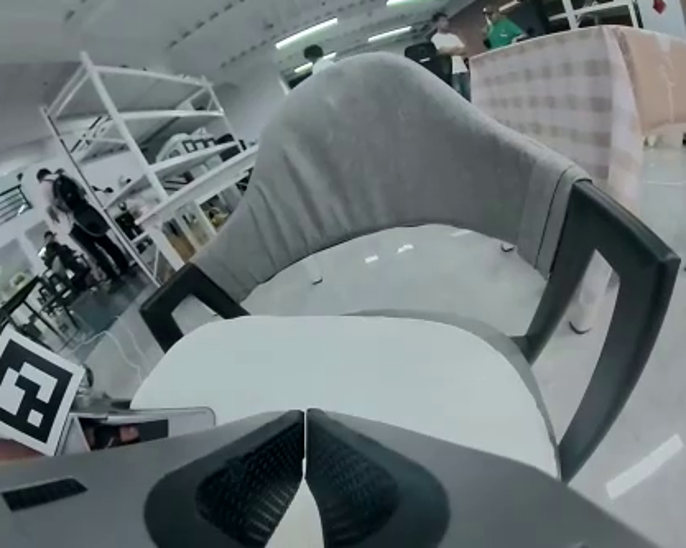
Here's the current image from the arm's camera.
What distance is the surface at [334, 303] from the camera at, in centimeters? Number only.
124.2

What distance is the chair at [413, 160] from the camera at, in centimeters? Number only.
33.8

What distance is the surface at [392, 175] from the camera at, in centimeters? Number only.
36.8

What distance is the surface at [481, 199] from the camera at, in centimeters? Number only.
29.6

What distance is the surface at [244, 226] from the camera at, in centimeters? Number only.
40.4

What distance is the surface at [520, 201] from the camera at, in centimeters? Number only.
24.0

